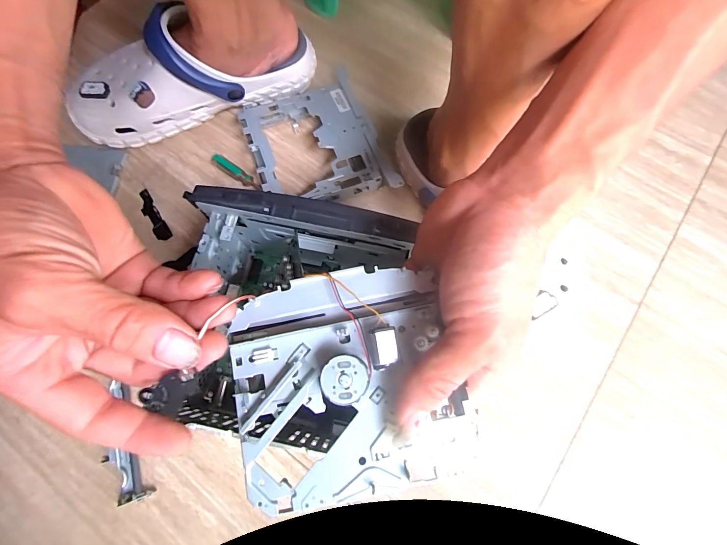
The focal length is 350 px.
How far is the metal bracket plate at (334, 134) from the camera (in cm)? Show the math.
Opposite edges: (256, 173), (374, 126)
Physical span ~ 14.9 cm
Apparent span = sqrt((374 - 256)**2 + (173 - 126)**2) = 127 px
Depth = focal length * physical span / apparent span = 350 * 14.9 / 127 = 41.1 cm
